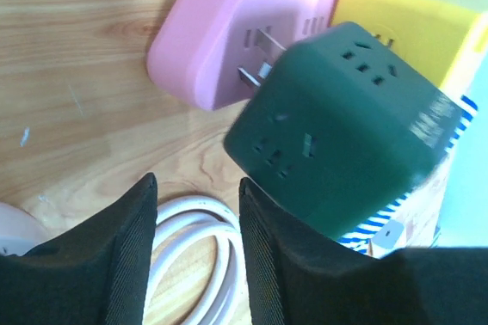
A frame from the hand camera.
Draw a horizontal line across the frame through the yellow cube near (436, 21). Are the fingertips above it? no
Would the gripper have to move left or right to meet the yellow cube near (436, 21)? right
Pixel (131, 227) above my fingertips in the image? no
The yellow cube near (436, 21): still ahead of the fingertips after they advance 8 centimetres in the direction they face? no
